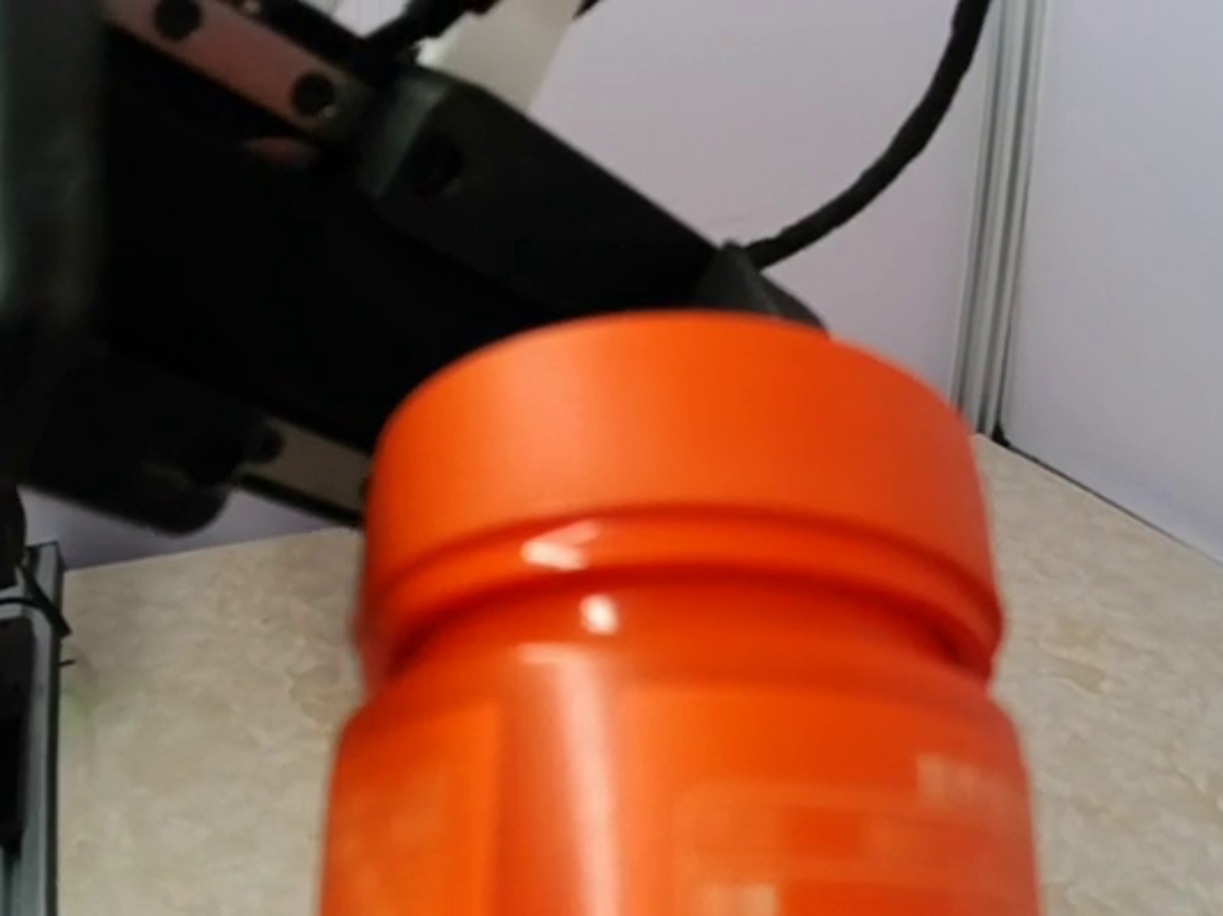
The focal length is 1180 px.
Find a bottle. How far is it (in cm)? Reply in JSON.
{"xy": [679, 841], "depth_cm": 5.9}
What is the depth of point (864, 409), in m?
0.075
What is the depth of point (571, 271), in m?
0.155
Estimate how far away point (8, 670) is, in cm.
54.7
